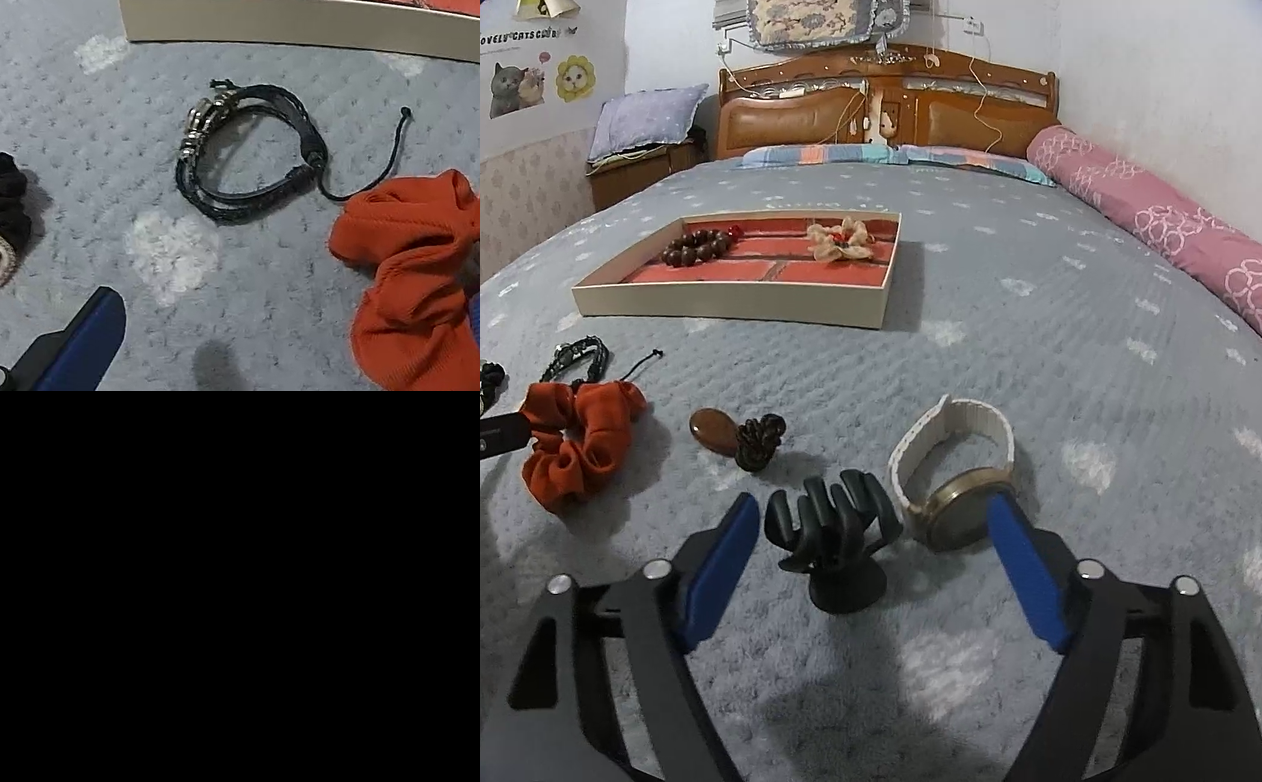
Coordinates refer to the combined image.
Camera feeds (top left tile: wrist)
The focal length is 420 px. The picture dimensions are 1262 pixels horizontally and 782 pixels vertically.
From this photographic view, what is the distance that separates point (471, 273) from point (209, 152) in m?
0.125

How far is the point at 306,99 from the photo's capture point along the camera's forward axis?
0.711 feet

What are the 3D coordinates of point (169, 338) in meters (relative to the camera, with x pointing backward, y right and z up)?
(-0.148, -0.027, -0.052)

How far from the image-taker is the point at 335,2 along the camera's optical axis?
8.58 inches

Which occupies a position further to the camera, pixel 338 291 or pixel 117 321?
pixel 338 291

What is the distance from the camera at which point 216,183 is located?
18.7cm

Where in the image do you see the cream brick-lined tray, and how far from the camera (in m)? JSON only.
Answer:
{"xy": [351, 27], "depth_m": 0.231}

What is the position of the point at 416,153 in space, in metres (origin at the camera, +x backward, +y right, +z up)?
(-0.193, 0.086, 0.020)

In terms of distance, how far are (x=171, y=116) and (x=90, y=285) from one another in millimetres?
96

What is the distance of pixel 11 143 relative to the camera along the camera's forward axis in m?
0.205

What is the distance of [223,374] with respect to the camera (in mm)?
140

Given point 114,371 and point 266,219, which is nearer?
point 114,371

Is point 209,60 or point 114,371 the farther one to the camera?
point 209,60

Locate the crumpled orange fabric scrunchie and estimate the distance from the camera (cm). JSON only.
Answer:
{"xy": [433, 270], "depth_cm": 11.5}

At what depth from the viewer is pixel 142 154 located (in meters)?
0.201

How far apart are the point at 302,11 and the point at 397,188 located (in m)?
0.132

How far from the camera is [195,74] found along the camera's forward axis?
23.3cm

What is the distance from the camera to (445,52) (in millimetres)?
234
